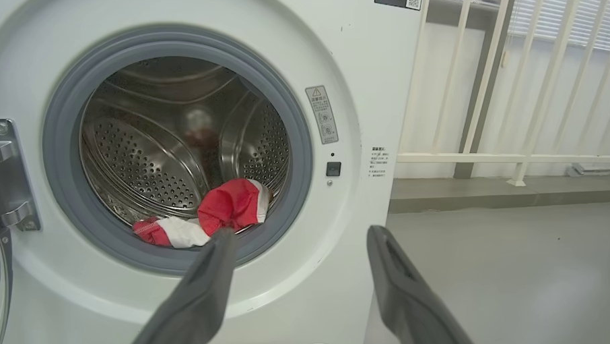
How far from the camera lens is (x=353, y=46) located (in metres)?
0.434

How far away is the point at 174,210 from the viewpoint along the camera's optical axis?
2.740 feet

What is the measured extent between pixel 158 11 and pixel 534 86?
1914mm

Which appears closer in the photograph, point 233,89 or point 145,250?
point 145,250

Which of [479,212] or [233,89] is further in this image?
[479,212]

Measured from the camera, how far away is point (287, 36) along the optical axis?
42.4 centimetres

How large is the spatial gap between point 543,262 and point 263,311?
1.162 metres

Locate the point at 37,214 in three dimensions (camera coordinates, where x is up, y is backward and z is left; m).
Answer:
(-0.054, -0.408, 0.338)

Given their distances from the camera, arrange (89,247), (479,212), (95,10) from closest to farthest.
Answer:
(95,10) < (89,247) < (479,212)

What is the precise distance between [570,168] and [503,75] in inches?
32.94

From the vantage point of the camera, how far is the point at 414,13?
0.440m

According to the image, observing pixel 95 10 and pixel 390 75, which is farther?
pixel 390 75

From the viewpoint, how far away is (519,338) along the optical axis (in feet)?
2.624

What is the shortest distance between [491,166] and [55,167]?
6.660 ft

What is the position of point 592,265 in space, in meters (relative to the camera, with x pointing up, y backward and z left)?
(-0.350, -1.157, -1.092)

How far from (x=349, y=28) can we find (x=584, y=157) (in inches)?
84.68

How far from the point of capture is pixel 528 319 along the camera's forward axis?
0.870m

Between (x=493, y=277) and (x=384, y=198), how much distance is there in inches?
31.83

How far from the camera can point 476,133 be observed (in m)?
1.767

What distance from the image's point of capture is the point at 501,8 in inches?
59.09

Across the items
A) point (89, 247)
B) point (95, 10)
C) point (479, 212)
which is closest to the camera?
point (95, 10)

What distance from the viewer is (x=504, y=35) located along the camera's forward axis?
5.157 ft

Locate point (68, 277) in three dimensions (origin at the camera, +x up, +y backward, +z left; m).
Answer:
(-0.148, -0.446, 0.332)
